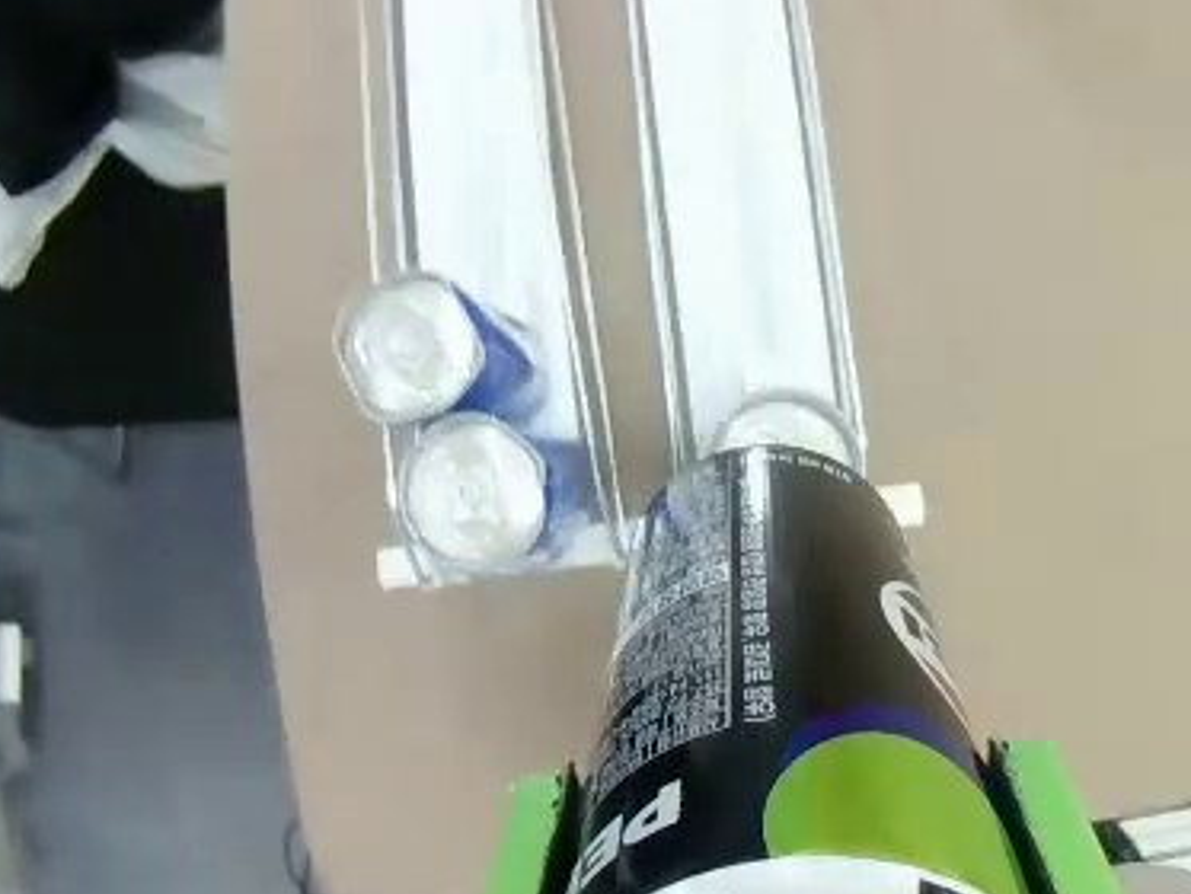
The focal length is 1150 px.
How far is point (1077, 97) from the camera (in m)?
0.517
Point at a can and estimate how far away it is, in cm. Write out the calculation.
Position in the image: (426, 352)
Opposite edges: (436, 275), (440, 412)
Apparent span = √((440 − 436)² + (412 − 275)²) = 137 px
Physical span ≈ 4.7 cm
Distance = focal length × physical span / apparent span = 1150 × 4.7 / 137 = 39.5 cm
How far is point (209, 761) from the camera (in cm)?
140.6
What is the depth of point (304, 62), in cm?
51.1
